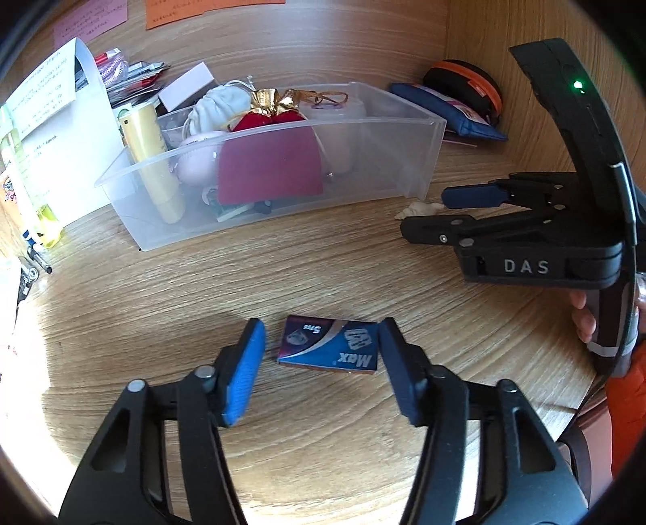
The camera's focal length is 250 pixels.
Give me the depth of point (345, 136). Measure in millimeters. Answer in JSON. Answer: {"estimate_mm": 144}
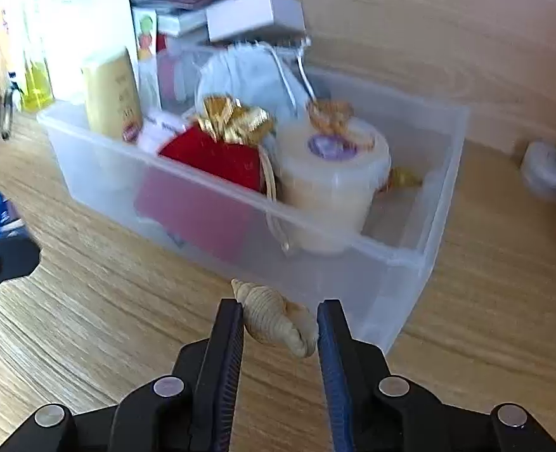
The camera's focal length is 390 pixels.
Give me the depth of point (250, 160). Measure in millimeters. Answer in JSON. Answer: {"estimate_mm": 204}
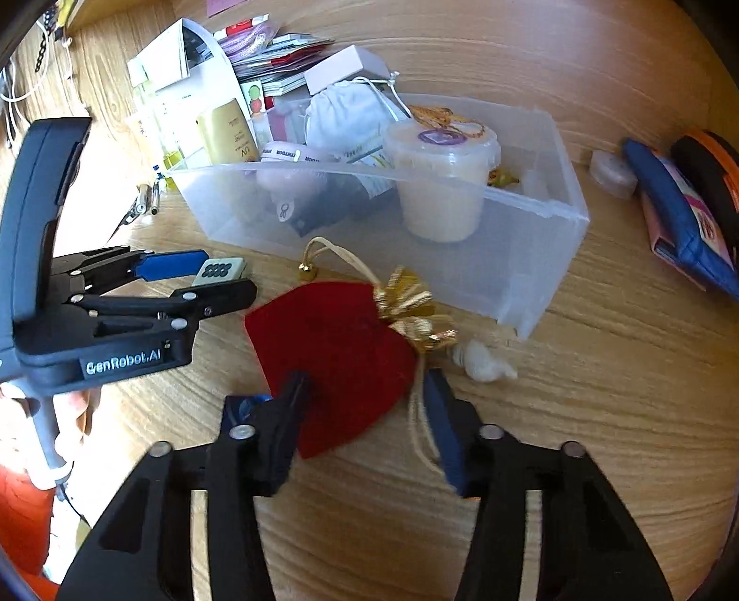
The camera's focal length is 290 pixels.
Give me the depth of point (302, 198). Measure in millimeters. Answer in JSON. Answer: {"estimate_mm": 134}
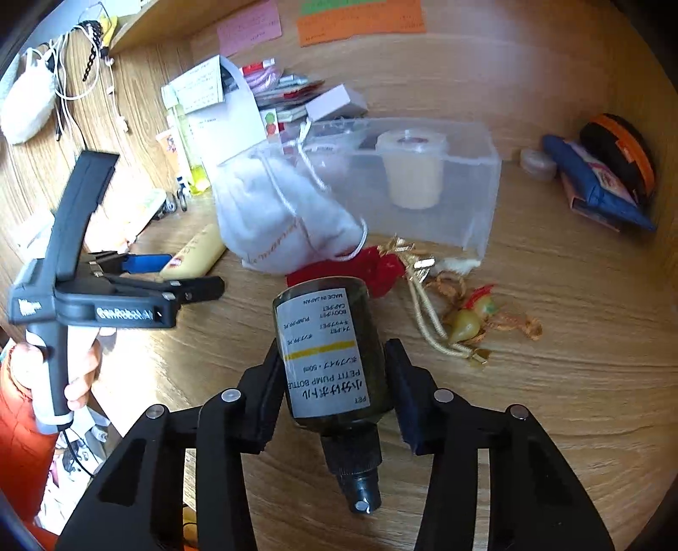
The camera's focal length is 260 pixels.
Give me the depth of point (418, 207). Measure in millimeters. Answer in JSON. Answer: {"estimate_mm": 182}
